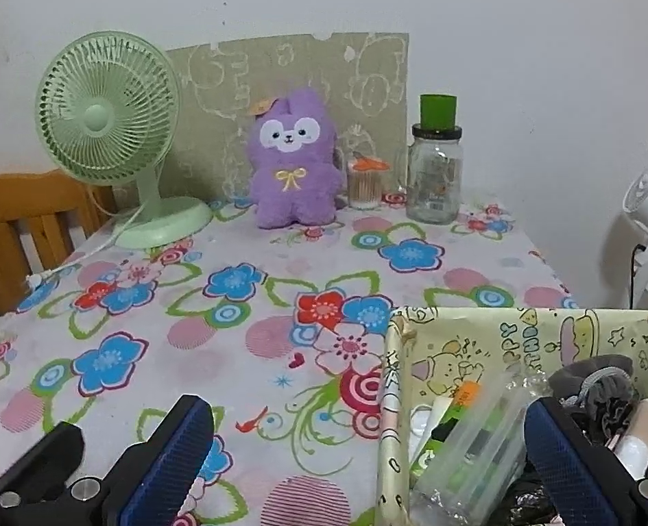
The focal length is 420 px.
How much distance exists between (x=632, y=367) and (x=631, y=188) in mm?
570

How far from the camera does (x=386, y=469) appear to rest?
0.519ft

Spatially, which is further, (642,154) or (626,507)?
(642,154)

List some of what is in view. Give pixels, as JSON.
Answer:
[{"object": "clear plastic packet", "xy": [474, 447]}]

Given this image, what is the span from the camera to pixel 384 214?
0.65m

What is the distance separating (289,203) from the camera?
0.61 metres

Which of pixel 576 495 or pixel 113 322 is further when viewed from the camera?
pixel 113 322

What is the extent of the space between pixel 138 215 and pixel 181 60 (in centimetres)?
27.8

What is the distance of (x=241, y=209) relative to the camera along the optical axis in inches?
27.92

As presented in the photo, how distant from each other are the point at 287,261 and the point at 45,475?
44.0cm

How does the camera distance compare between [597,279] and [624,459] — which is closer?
[624,459]

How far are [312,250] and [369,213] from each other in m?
0.14

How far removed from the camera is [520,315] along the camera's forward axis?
0.24m

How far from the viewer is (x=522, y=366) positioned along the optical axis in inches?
10.06

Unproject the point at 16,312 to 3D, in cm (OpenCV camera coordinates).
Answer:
(-42.7, 6.0, 46.7)

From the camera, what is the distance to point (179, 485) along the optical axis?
8.6 centimetres

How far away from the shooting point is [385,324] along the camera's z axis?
406mm

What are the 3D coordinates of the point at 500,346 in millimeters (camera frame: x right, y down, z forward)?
(114, 54, 253)
